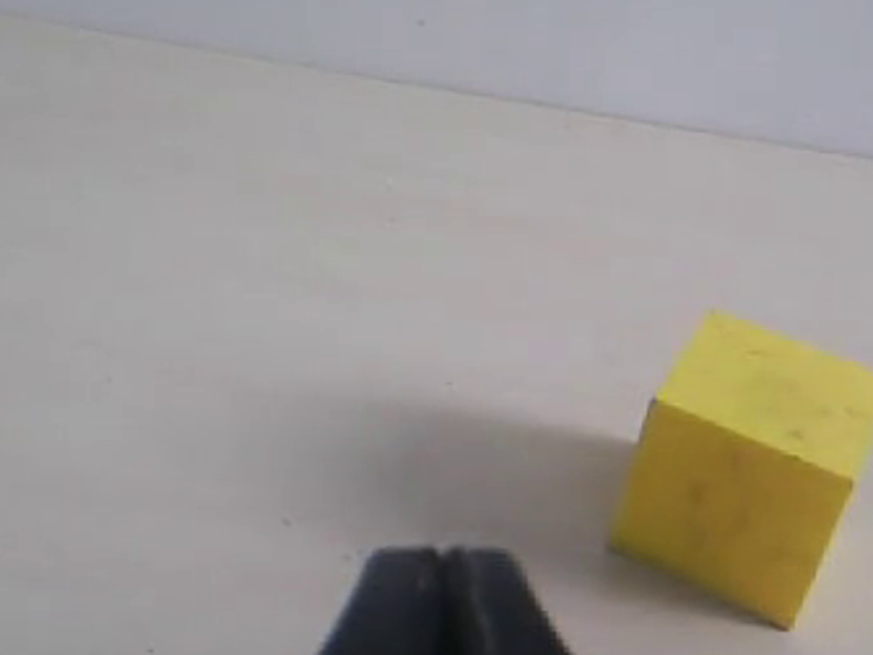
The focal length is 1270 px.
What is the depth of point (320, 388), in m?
0.449
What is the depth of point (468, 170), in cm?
60.7
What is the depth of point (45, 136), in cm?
56.9
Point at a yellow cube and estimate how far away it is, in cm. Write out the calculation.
Position in the image: (759, 432)
Edges: (693, 579), (799, 341)
Apparent size = sqrt((799 - 693)^2 + (579 - 341)^2) = 261 px
Actual size: about 8.0 cm
Depth = focal length * actual size / apparent size = 1270 * 8.0 / 261 = 38.9 cm
